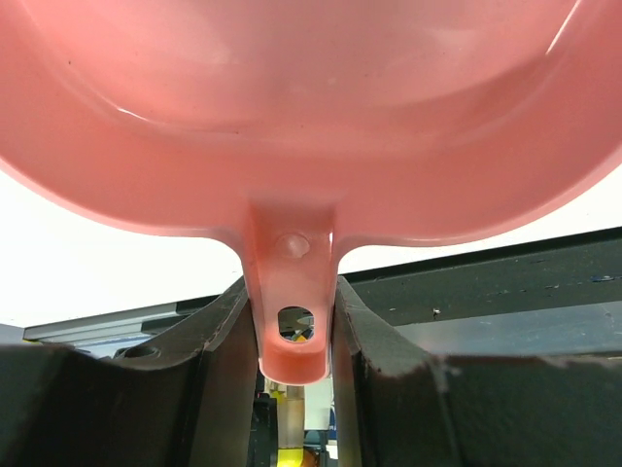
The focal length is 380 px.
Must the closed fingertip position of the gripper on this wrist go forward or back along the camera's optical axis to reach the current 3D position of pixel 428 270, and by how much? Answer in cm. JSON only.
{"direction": "forward", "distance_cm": 10.9}

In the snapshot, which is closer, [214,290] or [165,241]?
[165,241]

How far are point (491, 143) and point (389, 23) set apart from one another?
0.138ft

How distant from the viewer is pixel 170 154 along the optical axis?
0.367ft

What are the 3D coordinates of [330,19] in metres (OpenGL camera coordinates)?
(0.005, 0.051, -0.089)

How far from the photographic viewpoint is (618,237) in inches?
8.40

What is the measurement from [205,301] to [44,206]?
0.168m

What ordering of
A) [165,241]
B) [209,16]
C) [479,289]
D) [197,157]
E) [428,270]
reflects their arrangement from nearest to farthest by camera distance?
[209,16] < [197,157] < [165,241] < [428,270] < [479,289]

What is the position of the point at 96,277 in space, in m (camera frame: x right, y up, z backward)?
(-0.154, -0.029, -0.276)

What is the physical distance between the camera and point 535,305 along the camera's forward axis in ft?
1.038

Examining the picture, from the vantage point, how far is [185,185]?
10.8 cm

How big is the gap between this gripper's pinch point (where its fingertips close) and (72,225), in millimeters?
133

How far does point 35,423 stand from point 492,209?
98 millimetres

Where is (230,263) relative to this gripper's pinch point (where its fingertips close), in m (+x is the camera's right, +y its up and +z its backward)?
(-0.046, 0.001, -0.098)

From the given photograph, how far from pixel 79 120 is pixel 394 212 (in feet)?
0.288

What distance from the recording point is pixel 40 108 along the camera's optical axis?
0.092m

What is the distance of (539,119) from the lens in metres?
0.095

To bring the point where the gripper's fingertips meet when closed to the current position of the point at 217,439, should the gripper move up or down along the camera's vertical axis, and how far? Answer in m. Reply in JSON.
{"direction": "down", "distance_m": 0.024}

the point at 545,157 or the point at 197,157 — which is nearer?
the point at 545,157

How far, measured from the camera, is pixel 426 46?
93mm

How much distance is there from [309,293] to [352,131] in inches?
1.97

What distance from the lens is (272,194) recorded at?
0.354ft

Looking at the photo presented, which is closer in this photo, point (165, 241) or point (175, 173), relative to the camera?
point (175, 173)

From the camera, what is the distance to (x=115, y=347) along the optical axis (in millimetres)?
479

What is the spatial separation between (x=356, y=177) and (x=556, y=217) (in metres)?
0.138

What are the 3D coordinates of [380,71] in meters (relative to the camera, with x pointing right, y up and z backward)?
(0.019, 0.043, -0.099)

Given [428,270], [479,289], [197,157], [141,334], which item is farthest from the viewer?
[141,334]
